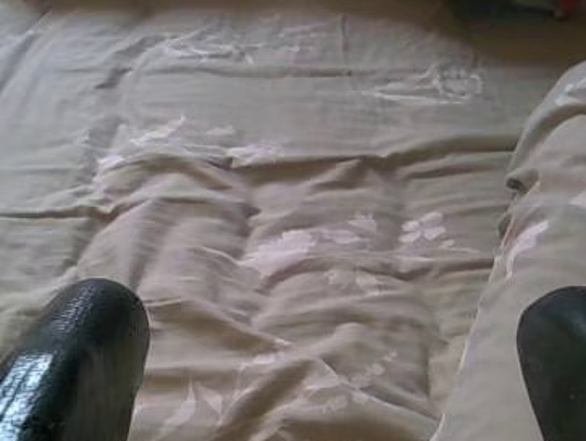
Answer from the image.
<question>Estimate, in the real 3D scene, the distance from the point at (x=62, y=428) to the point at (x=315, y=217).</question>
<answer>Roughly 547 millimeters.</answer>
<question>Less than 1800 millimeters from the camera: is that where the point at (x=375, y=26) is? True or false?</question>
<answer>True.</answer>
<question>Find the distance between the point at (x=430, y=107) and the point at (x=352, y=42).</question>
<answer>Roughly 164 millimeters.</answer>
<question>How far does the camera sit from the point at (x=352, y=42)?</question>
<answer>Roughly 856 millimeters.</answer>
<question>So which is further, the point at (x=430, y=107) or the point at (x=315, y=217)?</question>
<answer>The point at (x=430, y=107).</answer>
<question>Using depth, how far is the point at (x=37, y=8) from the point at (x=105, y=238)?</question>
<answer>Roughly 514 millimeters.</answer>
